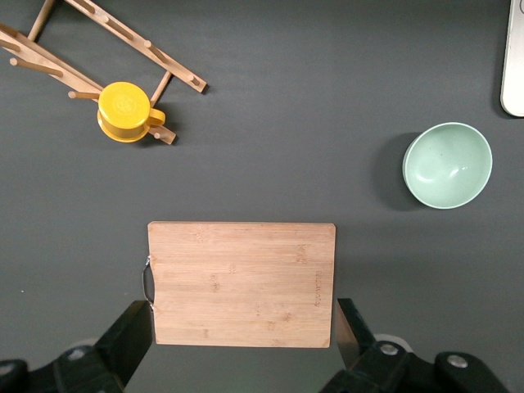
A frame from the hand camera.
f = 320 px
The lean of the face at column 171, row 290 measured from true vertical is 89 deg.
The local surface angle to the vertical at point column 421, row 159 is 82 deg.
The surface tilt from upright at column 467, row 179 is 34 deg.
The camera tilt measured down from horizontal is 81 deg.
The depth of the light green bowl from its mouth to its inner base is 4.9 cm.
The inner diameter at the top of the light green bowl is 12.1 cm.
